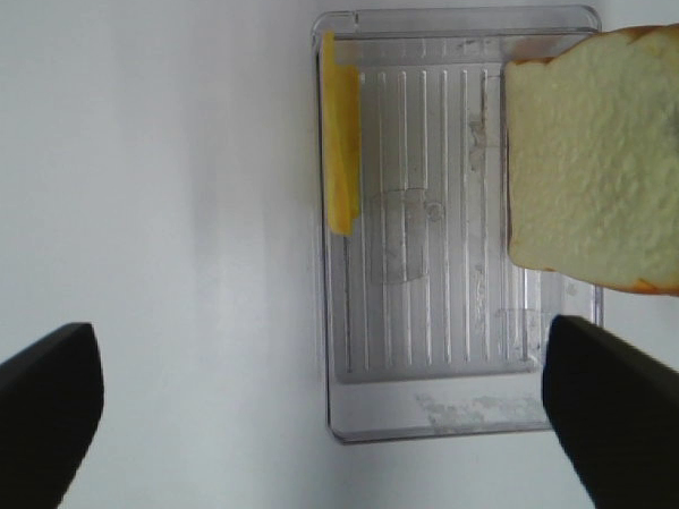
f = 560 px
[request] what sideways move puts the gripper in line with the slice near (599, 112)? Round it.
[reply] right: 11 cm
[request] What's the depth of the slice near (599, 112) in this frame? Round it.
[reply] around 23 cm
